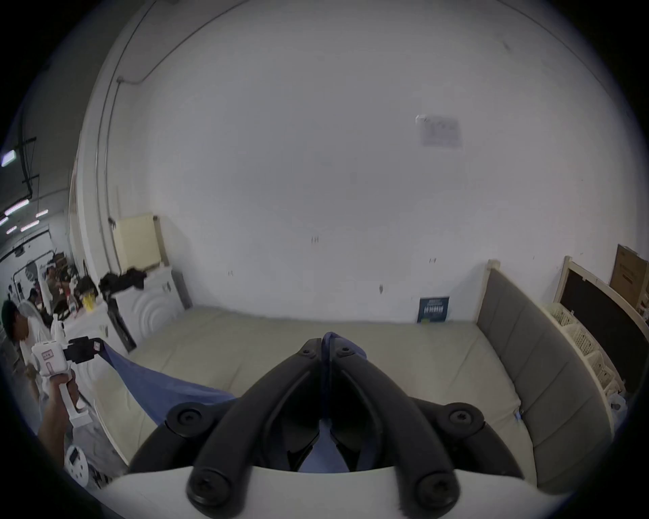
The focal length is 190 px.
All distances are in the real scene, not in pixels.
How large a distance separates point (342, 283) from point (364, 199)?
46.4 centimetres

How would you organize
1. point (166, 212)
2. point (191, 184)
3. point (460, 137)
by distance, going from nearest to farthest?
point (460, 137) < point (191, 184) < point (166, 212)

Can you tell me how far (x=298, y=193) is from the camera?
0.954m

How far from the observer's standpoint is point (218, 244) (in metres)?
1.186

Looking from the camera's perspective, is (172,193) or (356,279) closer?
(356,279)

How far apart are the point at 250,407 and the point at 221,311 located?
1.437m

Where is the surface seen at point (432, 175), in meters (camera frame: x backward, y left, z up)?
(-0.769, -0.516, 0.405)

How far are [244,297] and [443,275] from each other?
1270 mm

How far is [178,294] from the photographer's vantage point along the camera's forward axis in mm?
1314

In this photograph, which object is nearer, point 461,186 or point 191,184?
point 461,186

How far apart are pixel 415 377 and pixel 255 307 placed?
3.527 feet

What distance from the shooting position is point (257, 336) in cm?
97.9

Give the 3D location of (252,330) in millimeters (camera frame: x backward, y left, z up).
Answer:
(-1025, 422, -415)

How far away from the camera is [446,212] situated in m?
0.805

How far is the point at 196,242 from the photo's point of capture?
48.67 inches

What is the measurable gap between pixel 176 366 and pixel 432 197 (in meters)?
1.552

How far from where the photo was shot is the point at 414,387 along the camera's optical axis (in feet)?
1.853

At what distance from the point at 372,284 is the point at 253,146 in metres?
1.025

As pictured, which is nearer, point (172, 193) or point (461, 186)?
point (461, 186)

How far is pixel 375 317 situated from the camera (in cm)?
107.0

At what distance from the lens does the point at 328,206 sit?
0.941 metres

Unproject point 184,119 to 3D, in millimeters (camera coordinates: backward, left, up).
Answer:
(-935, 1070, 1075)

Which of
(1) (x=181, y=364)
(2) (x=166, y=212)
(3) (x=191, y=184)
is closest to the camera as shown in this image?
(1) (x=181, y=364)
